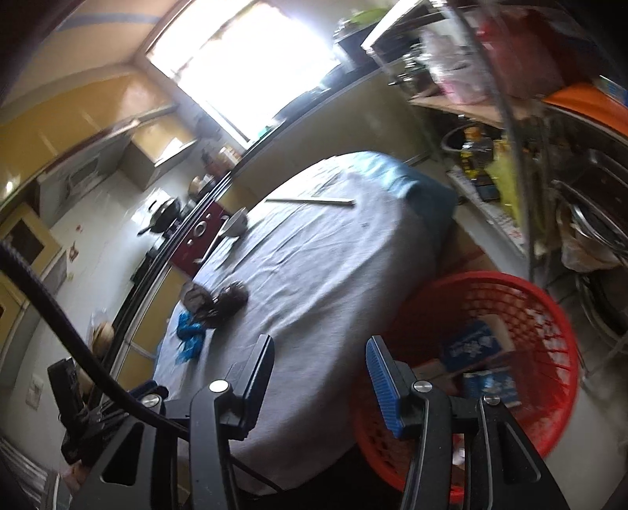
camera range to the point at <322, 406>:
210 millimetres
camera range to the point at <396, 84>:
655 millimetres
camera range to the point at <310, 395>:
218 millimetres
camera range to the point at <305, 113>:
1318 millimetres
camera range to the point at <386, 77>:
1072 millimetres
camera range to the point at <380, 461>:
175 millimetres
